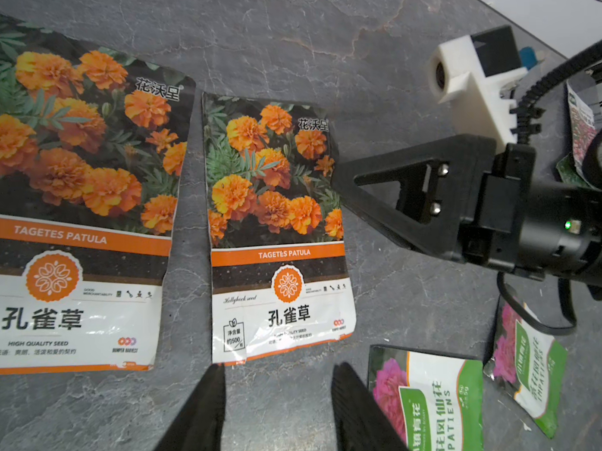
Putting the green-white packet seen at (526, 365) and the orange-flower packet seen at (29, 290) in a lunchbox without changing their sideways order in the image, on which side does the green-white packet seen at (526, 365) end up: right or left?

right

Sweeping a ruler's edge bottom-to-top across the picture, which object does it meet first, the green-white packet seen at (526, 365) or the orange-flower packet seen at (29, 290)?

the green-white packet

To set a cup at the far right of the pair in the image, next to which object should it go, the green packet seen at (425, 389) or the green-white packet seen at (526, 365)?

the green-white packet

Does nudging the green packet seen at (425, 389) toward the right edge of the picture mean closing in on the orange-flower packet seen at (29, 290) sideways?

no

Pulled directly away from the camera, would the green-white packet seen at (526, 365) lead the way ahead of the orange-flower packet seen at (29, 290)?

yes

